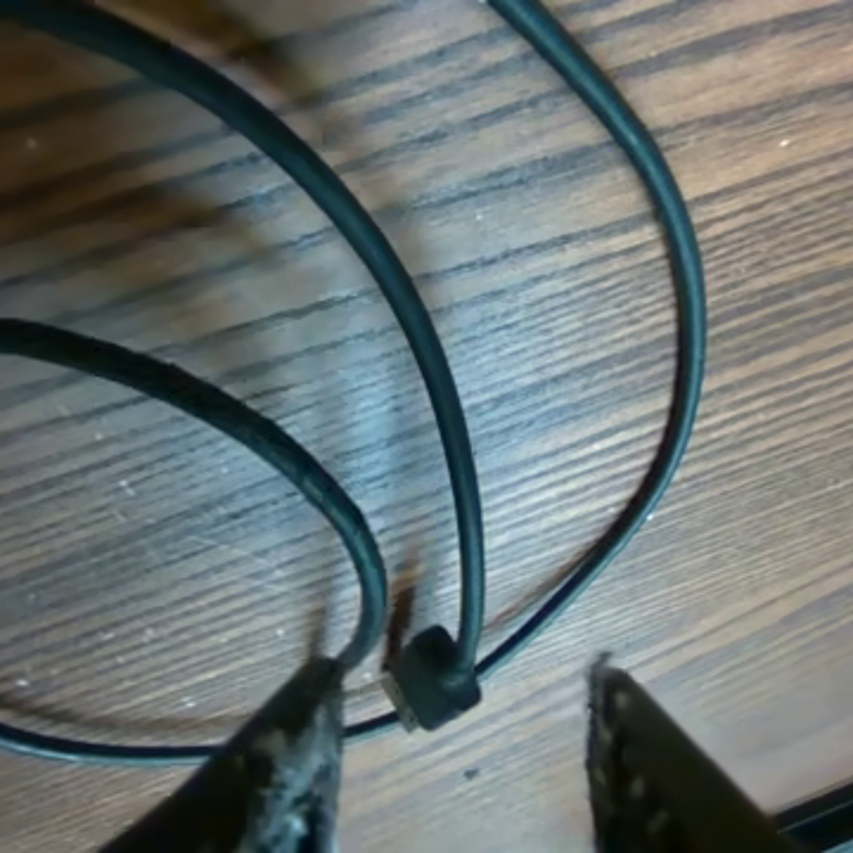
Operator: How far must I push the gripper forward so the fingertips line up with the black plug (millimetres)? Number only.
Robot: 32
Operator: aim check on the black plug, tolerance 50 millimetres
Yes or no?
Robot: yes
